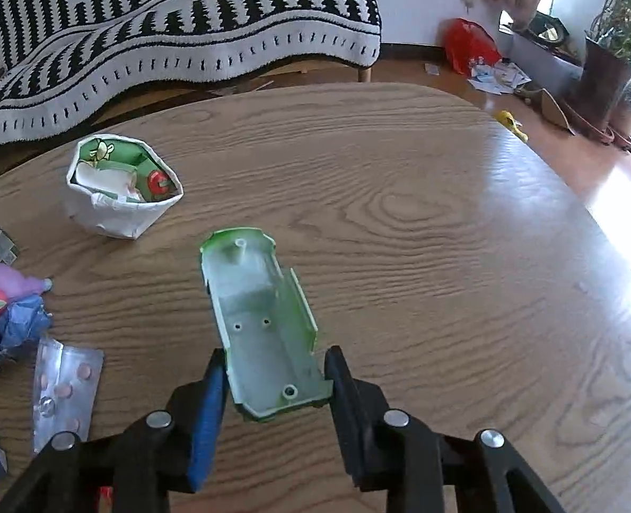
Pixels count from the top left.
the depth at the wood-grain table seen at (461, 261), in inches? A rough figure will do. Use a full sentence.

Looking through the camera, the wood-grain table seen at (461, 261) is about 7 in away.

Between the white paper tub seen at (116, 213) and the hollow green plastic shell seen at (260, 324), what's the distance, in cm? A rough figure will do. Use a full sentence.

A string stretched from the white paper tub seen at (116, 213) to the hollow green plastic shell seen at (260, 324) would measure 11 cm.

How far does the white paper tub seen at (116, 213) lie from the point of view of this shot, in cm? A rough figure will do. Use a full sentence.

The white paper tub seen at (116, 213) has a depth from the camera of 15 cm.

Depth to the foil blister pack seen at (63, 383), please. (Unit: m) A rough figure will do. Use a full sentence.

In camera coordinates, the foil blister pack seen at (63, 383) has a depth of 0.13 m.

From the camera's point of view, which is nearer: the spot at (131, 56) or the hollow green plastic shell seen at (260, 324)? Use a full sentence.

Between the spot at (131, 56) and the hollow green plastic shell seen at (260, 324), the one that comes first in depth is the hollow green plastic shell seen at (260, 324).

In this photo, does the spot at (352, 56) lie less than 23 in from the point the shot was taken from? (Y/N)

N

